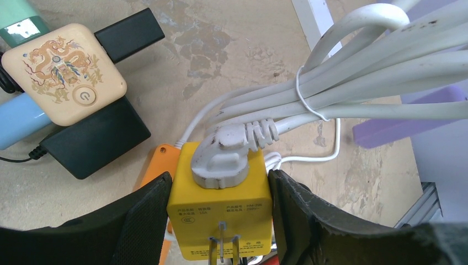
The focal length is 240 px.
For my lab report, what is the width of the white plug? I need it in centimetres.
2.4 cm
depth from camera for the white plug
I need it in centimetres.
11.7 cm
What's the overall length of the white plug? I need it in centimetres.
4.4 cm
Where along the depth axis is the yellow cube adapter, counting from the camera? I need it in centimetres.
12.6 cm
